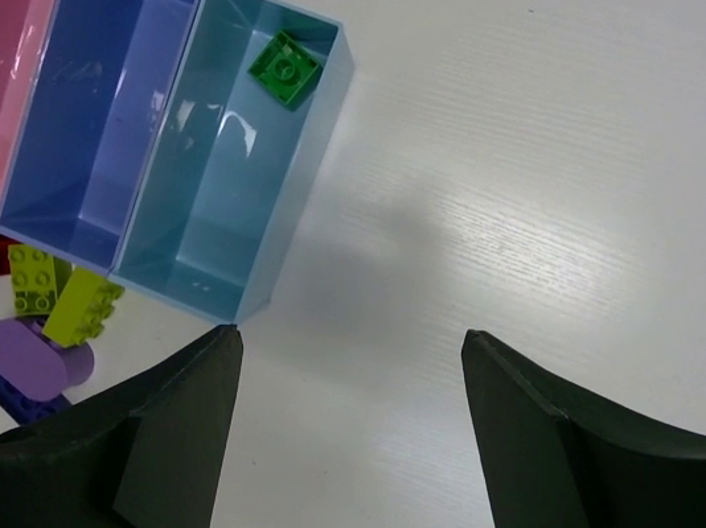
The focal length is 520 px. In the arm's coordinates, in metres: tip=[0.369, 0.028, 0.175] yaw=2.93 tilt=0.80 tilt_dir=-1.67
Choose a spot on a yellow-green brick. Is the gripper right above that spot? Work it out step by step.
Yellow-green brick: at (85, 305)
Where the gripper would land: (382, 283)
Error right in the picture ~ -0.187 m
Error up in the picture ~ -0.014 m
Picture right, in the arm's axes = (cos(yaw), sin(yaw)) = (cos(2.93), sin(2.93)) = (-0.978, 0.210)
Picture up, in the arm's axes = (-sin(yaw), cos(yaw)) = (-0.210, -0.978)
Move = error right * picture right + error up * picture up = -0.187 * (-0.978, 0.210) + (-0.014) * (-0.210, -0.978) = (0.186, -0.026) m
Goal = tip + move = (0.369, 0.028) + (0.186, -0.026) = (0.555, 0.002) m
Length of the move = sqrt(0.186**2 + (-0.026)**2) = 0.188 m
Lined up (within 0.02 m)? 0.188 >= 0.02, so no
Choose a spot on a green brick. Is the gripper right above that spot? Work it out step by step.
Green brick: at (284, 67)
Where the gripper would land: (382, 283)
Error right in the picture ~ -0.059 m
Error up in the picture ~ 0.134 m
Picture right, in the arm's axes = (cos(yaw), sin(yaw)) = (cos(2.93), sin(2.93)) = (-0.978, 0.210)
Picture up, in the arm's axes = (-sin(yaw), cos(yaw)) = (-0.210, -0.978)
Move = error right * picture right + error up * picture up = -0.059 * (-0.978, 0.210) + 0.134 * (-0.210, -0.978) = (0.030, -0.143) m
Goal = tip + move = (0.369, 0.028) + (0.030, -0.143) = (0.399, -0.115) m
Length of the move = sqrt(0.030**2 + (-0.143)**2) = 0.146 m
Lined up (within 0.02 m)? 0.146 >= 0.02, so no
